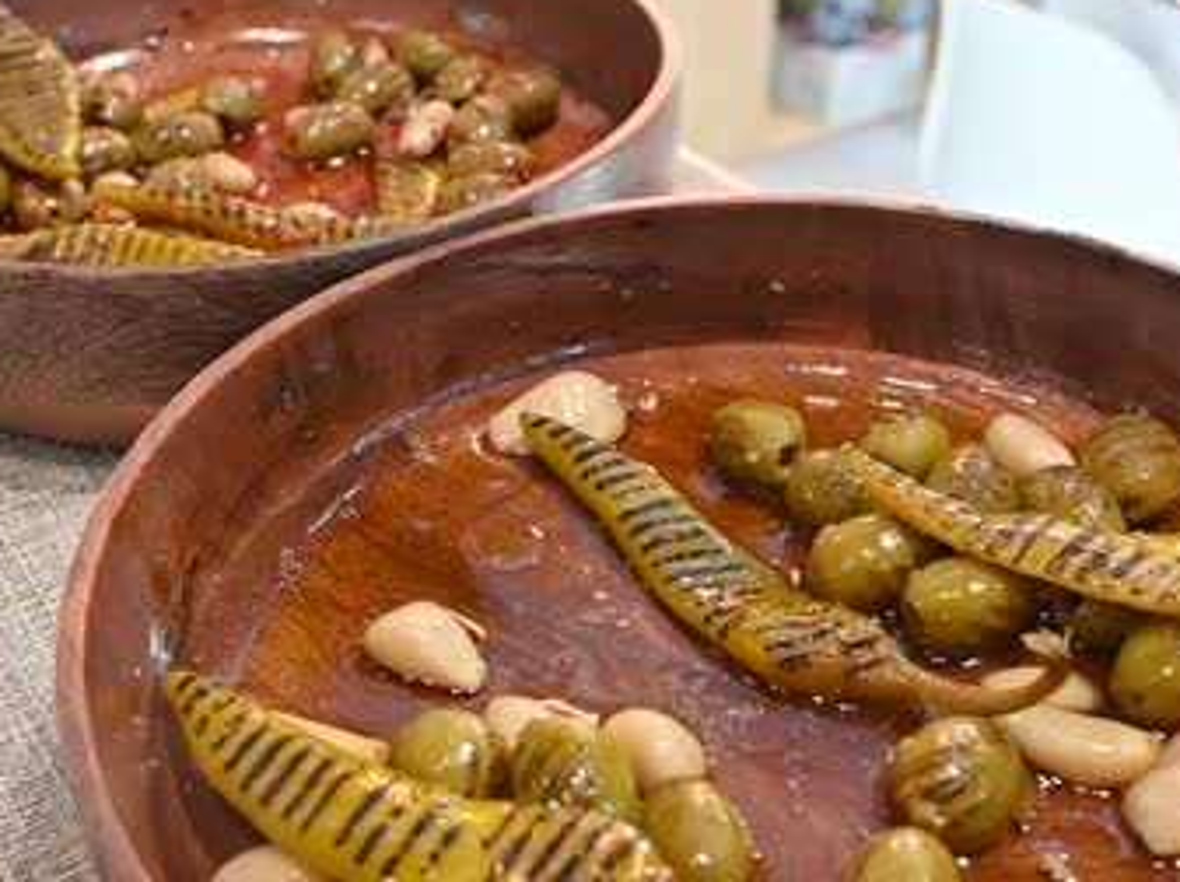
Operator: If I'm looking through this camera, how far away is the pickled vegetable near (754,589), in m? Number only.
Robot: 0.434
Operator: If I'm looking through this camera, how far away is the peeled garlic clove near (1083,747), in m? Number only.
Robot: 0.404
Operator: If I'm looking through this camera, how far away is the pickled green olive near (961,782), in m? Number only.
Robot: 0.393
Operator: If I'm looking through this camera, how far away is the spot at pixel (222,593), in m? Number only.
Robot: 0.445
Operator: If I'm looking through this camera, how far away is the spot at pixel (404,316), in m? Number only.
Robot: 0.486
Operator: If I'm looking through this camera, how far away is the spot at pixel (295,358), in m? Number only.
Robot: 0.470
